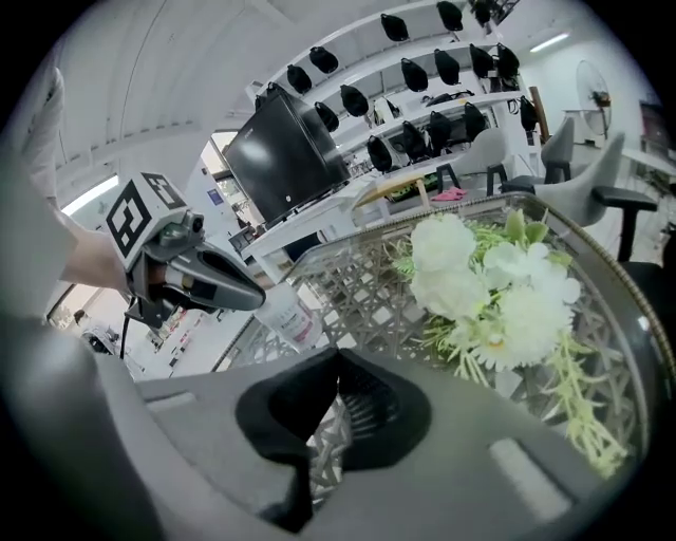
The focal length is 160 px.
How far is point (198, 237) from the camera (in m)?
0.158
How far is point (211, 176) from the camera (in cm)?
325.3
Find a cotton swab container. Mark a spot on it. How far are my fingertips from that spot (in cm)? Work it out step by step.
Where the fingertips would meet: pixel (329, 343), depth ≈ 10.7 cm
Cotton swab container: pixel (289, 314), depth ≈ 18.0 cm
Forward = object depth - fingertip depth = 18.0 - 10.7 = 7.3 cm
Right of the fingertips ≈ -5.1 cm
Down from the fingertips ≈ 0.1 cm
Distance = sqrt(forward^2 + right^2 + down^2) = sqrt(7.3^2 + (-5.1)^2 + 0.1^2) = 8.9 cm
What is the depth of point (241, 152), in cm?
56.6
